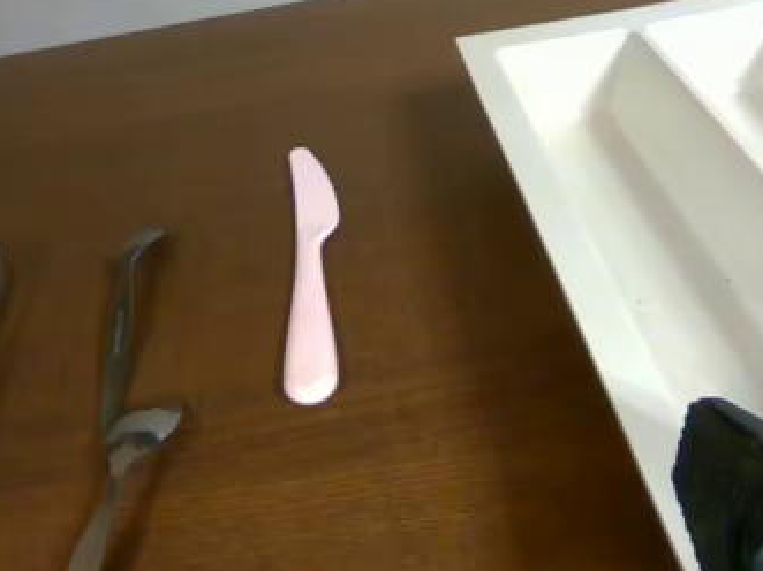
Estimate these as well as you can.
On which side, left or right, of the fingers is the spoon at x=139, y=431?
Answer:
Left, as far as I can tell.
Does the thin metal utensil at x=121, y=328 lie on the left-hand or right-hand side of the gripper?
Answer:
Left for the thin metal utensil at x=121, y=328.
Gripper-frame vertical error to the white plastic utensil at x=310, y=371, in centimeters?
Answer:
Shift 13.1 cm down.
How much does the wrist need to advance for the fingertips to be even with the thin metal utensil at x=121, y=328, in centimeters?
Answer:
Looks like 20.5 cm.
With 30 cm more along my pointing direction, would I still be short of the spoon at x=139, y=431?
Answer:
no
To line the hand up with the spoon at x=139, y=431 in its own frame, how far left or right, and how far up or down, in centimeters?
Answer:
The alignment correction needed for the spoon at x=139, y=431 in the gripper frame is 7.4 cm left and 14.4 cm down.
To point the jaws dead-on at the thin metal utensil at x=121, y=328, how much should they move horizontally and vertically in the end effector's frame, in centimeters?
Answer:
It's 9.6 cm left and 13.9 cm down in the gripper's frame.
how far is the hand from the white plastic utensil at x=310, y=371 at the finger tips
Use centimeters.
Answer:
Close to 21.2 cm.
